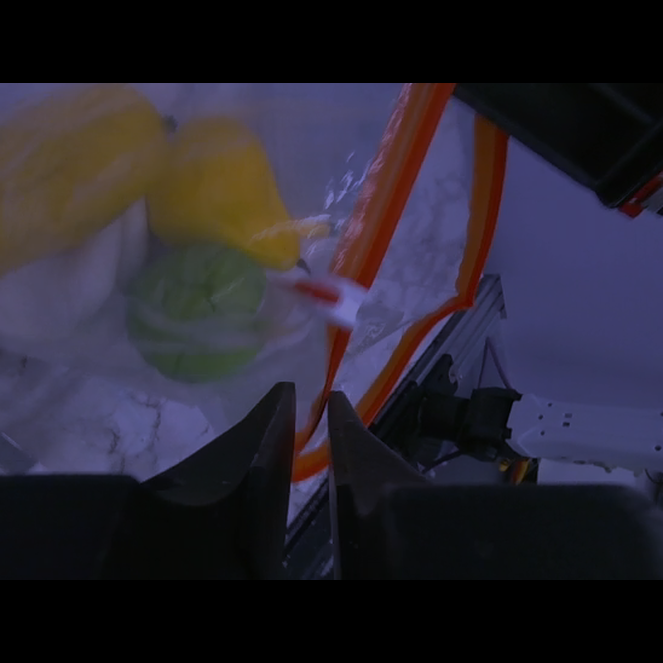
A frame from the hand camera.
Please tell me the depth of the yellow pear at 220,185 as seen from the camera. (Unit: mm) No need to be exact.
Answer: 251 mm
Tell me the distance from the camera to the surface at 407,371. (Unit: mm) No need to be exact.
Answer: 638 mm
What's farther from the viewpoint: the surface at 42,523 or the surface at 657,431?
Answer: the surface at 657,431
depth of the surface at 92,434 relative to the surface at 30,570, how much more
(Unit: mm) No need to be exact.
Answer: 292 mm
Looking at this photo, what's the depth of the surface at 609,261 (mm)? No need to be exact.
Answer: 711 mm
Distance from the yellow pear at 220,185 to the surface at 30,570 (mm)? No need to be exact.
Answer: 243 mm
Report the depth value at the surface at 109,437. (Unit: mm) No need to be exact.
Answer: 331 mm
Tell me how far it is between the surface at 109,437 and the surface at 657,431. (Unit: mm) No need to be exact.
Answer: 480 mm
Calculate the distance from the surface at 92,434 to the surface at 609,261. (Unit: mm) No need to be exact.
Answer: 721 mm
